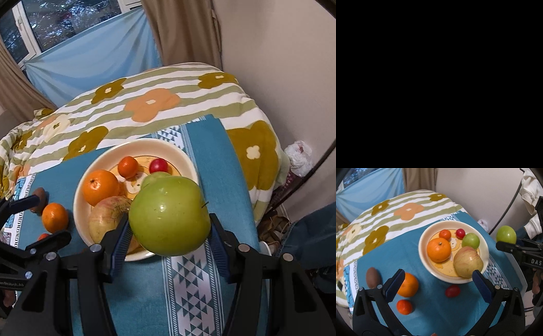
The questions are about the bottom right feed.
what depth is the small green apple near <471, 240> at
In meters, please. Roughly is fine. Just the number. 0.20
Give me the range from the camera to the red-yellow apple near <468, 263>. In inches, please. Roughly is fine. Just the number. 6
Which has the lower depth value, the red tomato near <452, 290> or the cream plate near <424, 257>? red tomato
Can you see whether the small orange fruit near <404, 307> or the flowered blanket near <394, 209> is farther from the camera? flowered blanket
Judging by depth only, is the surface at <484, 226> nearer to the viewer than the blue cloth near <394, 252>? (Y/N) N.
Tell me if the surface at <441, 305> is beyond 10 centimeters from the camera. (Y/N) Y.
